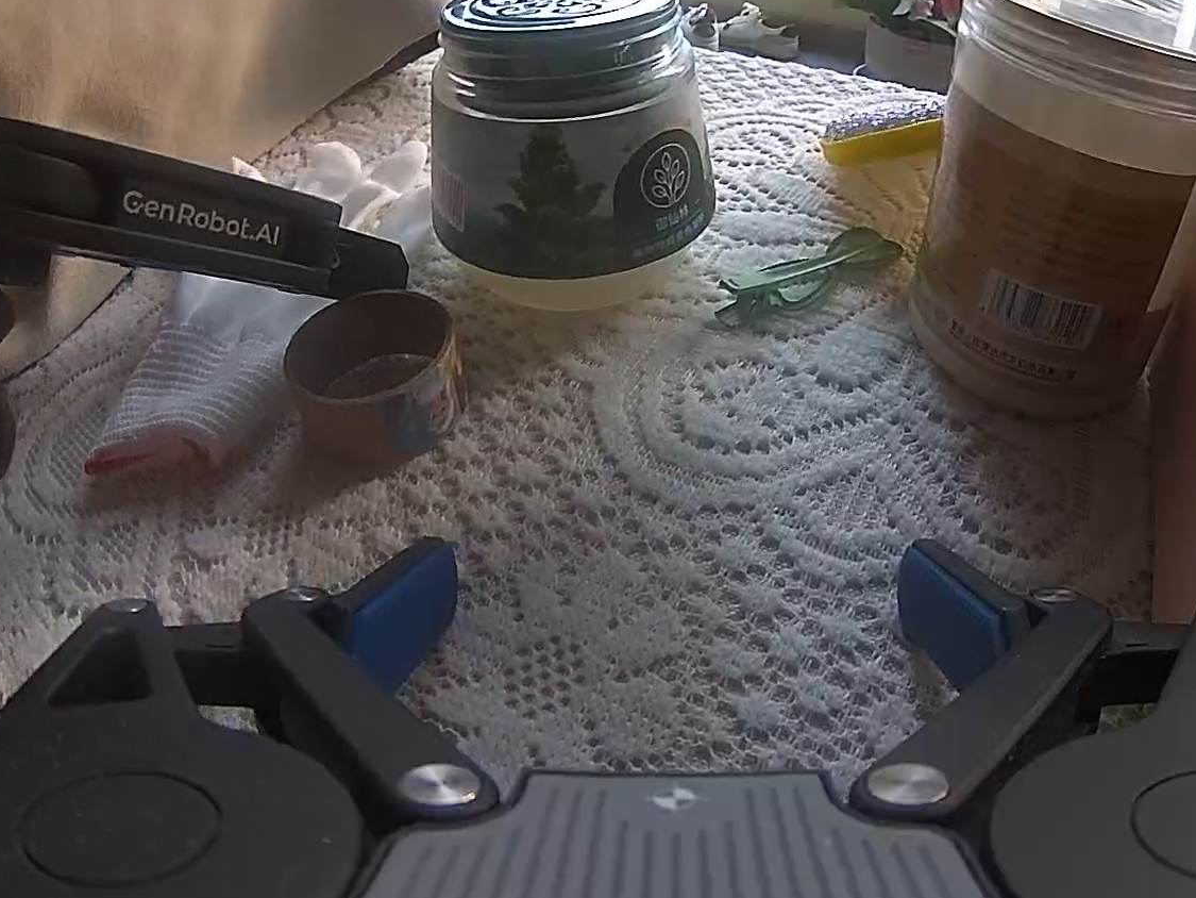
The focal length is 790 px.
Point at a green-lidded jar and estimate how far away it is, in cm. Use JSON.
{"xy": [569, 145], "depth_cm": 19.3}
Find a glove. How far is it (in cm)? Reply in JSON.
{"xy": [206, 347], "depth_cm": 19.9}
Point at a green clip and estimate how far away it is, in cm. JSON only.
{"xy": [802, 275], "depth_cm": 24.1}
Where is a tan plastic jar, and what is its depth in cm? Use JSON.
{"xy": [1078, 200], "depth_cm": 15.6}
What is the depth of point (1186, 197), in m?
0.15
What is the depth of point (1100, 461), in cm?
18.5
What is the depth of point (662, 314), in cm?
23.1
